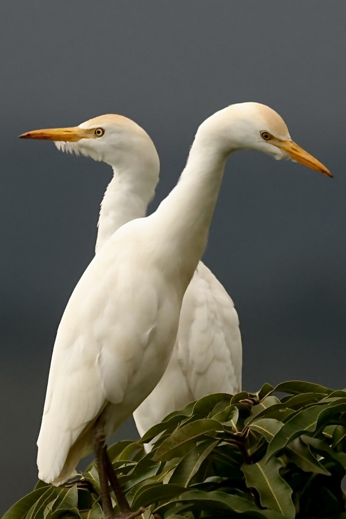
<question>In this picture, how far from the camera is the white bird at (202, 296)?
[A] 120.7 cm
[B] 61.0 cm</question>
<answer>[A]</answer>
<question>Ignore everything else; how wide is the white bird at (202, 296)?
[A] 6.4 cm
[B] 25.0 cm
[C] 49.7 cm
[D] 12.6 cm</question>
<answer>[D]</answer>
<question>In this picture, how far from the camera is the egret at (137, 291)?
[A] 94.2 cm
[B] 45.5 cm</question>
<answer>[A]</answer>
